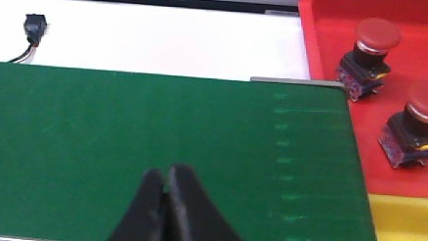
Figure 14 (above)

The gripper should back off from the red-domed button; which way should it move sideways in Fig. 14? left
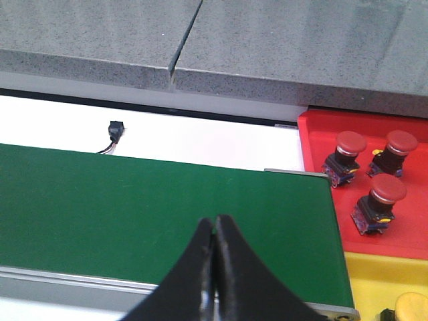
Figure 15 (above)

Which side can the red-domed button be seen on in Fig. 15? right
